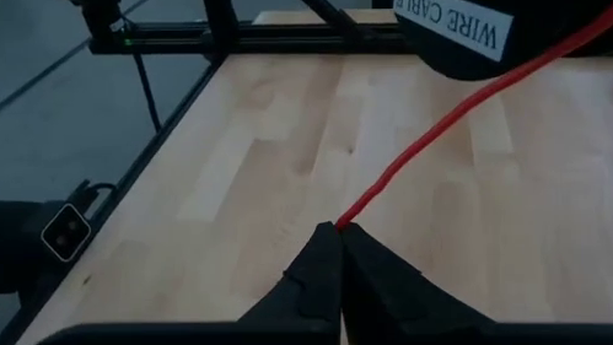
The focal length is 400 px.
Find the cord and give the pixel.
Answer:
[344, 215]

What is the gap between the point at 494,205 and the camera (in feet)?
1.25

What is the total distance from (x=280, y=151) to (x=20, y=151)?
77.35 inches

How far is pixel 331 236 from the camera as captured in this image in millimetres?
96

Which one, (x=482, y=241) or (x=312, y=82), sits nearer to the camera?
(x=482, y=241)

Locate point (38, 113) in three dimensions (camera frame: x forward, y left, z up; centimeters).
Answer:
(214.4, 146.4, 32.2)

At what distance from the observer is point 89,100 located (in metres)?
2.19

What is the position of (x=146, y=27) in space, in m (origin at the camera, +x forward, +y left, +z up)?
(0.756, 0.306, 0.277)

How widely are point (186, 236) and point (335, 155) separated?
0.19m

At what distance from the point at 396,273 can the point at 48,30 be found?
377.3cm

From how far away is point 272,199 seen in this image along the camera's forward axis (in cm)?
41.9

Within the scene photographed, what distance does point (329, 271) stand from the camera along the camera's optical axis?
0.247ft

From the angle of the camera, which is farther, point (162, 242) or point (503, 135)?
point (503, 135)

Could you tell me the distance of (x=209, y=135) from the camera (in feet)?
1.69

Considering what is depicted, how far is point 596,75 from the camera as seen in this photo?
20.72 inches

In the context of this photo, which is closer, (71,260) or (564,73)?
(71,260)

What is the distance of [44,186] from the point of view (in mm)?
1687

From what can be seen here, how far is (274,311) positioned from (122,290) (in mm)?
344

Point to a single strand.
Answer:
(469, 104)
